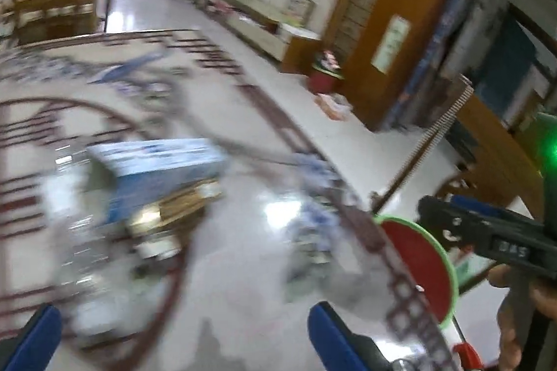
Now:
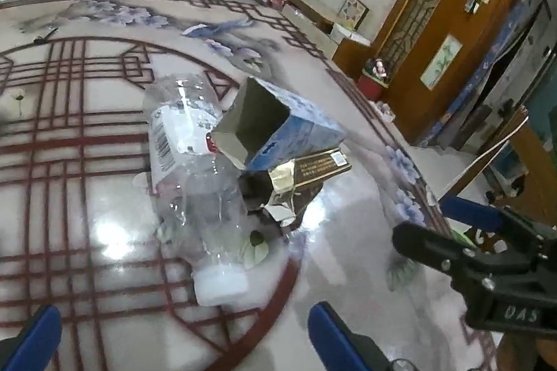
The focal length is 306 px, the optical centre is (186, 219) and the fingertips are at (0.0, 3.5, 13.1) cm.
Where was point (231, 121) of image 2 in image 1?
[90, 183]
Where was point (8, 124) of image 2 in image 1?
out of view
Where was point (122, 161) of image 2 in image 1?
[32, 221]
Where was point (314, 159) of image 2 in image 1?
[178, 197]
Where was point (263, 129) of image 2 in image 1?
[111, 188]
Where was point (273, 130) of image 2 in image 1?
[115, 189]
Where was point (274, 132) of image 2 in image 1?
[116, 191]
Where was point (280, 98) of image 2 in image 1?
[117, 161]
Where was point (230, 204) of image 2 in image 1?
[115, 246]
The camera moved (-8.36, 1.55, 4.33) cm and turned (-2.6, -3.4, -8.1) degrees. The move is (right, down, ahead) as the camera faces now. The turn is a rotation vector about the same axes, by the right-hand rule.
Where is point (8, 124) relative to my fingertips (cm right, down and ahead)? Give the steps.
Match in image 1: out of view, so can't triangulate
Estimated depth ≈ 23.9 cm
Right of the camera ≈ -16.5 cm
Down from the camera ≈ -8.8 cm
Offset = (right, down, depth) - fingertips = (-16.5, -8.8, 23.9) - (0.0, 3.5, 13.1) = (-16.5, -12.3, 10.8) cm
Between the fingers? no
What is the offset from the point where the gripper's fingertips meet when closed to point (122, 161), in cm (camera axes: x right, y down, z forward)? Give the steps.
Match in image 1: (32, 221)
Lens distortion: too large to triangulate
Estimated depth ≈ 24.0 cm
Right of the camera ≈ -5.1 cm
Down from the camera ≈ -4.7 cm
Offset = (right, down, depth) - fingertips = (-5.1, -4.7, 24.0) - (0.0, 3.5, 13.1) = (-5.1, -8.2, 10.9) cm
Between the fingers? no
